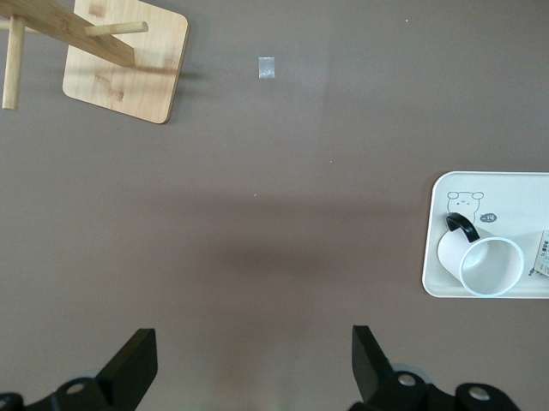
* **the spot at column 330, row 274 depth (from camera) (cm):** 57
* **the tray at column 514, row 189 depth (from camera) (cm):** 54
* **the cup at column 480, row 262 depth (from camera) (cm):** 56
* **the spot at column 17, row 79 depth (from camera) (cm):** 27
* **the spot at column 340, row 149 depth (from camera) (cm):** 52
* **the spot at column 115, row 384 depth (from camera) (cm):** 11
